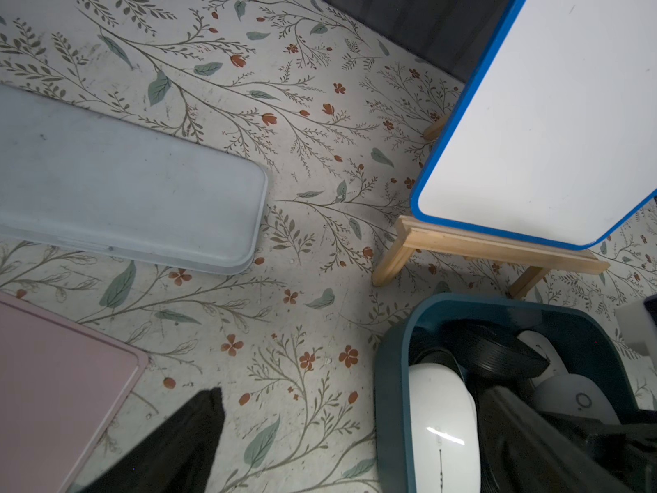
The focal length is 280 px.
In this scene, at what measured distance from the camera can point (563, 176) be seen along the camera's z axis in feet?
0.618

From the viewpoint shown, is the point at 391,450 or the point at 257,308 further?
the point at 257,308

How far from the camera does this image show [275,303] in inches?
9.07

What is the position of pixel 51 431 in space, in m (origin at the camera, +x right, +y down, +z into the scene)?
(-0.154, 0.097, 0.167)

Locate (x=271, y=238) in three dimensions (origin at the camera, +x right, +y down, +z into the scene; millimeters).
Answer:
(-50, -7, 249)

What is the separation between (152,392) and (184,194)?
126 millimetres

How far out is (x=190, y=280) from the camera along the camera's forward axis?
0.713 ft

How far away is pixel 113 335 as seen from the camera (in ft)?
0.630

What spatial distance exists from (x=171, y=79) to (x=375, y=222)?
23.6cm

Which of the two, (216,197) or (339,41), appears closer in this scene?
(216,197)

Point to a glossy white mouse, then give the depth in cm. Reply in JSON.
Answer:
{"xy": [442, 422], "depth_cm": 17.9}

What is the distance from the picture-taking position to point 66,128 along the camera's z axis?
198 millimetres

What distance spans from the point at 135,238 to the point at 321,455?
0.624ft

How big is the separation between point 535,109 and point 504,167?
3.5 cm

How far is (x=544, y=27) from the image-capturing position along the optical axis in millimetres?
126

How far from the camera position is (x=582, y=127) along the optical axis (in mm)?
163

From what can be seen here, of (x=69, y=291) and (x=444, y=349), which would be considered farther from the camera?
(x=444, y=349)

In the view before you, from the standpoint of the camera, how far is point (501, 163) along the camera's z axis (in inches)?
6.93
